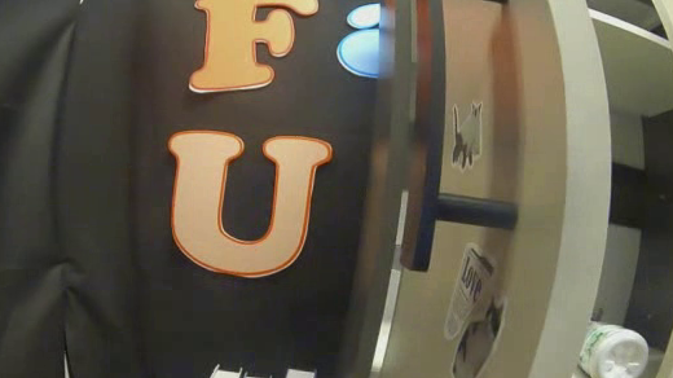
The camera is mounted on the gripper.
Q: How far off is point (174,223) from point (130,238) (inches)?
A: 4.4 inches
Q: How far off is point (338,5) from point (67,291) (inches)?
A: 37.6 inches
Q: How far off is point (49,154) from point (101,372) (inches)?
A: 22.6 inches
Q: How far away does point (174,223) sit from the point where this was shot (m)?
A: 0.828 meters
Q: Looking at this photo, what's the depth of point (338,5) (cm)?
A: 89.8 centimeters
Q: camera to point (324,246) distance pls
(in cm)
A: 81.9 centimeters
